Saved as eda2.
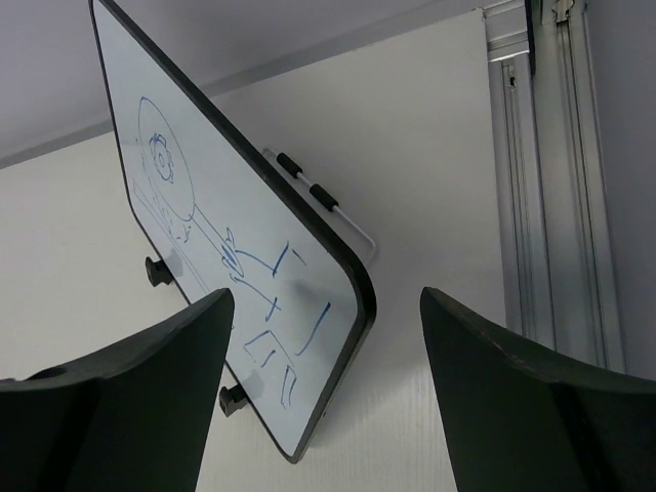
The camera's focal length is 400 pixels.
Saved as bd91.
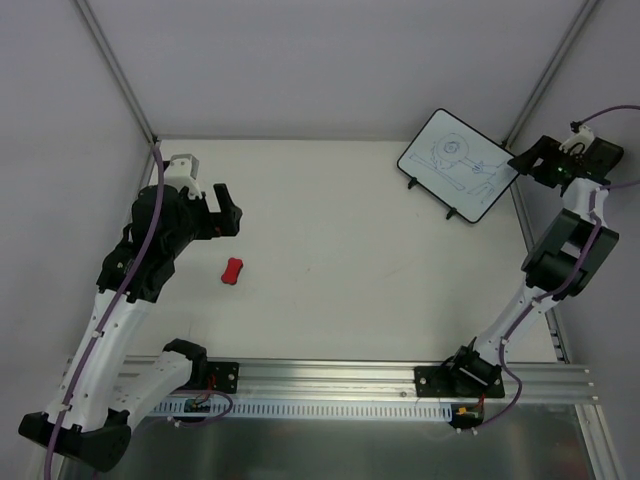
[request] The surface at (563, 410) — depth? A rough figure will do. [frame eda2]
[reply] ~59mm
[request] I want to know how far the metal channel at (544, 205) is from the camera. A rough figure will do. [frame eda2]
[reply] ~270mm
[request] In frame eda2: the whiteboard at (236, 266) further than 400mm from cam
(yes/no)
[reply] No
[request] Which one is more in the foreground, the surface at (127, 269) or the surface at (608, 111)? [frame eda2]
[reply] The surface at (608, 111)
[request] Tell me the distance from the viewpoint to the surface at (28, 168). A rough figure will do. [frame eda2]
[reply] ~603mm
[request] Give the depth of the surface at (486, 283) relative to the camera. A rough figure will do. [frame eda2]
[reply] ~265mm
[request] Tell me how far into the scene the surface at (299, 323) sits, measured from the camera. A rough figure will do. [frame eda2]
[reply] ~186mm
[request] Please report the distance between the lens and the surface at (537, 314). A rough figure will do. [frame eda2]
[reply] ~252mm
